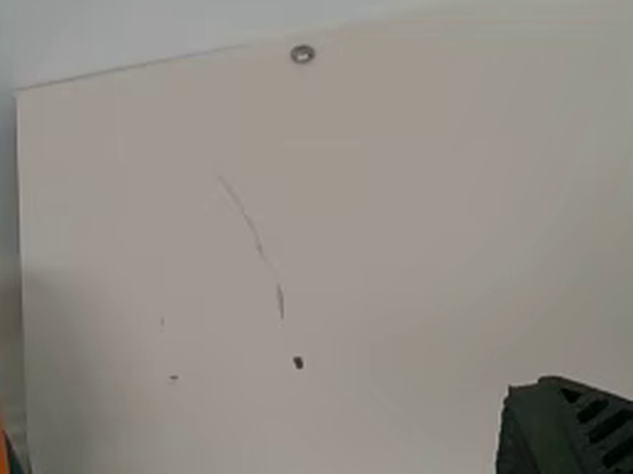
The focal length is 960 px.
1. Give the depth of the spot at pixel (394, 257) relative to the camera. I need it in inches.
18.4
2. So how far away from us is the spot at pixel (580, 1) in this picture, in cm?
56.9
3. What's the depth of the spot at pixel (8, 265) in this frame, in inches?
25.9
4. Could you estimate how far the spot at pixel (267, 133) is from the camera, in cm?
52.4
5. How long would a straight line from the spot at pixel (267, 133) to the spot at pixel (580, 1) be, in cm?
20.1
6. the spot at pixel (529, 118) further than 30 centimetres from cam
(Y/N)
Y
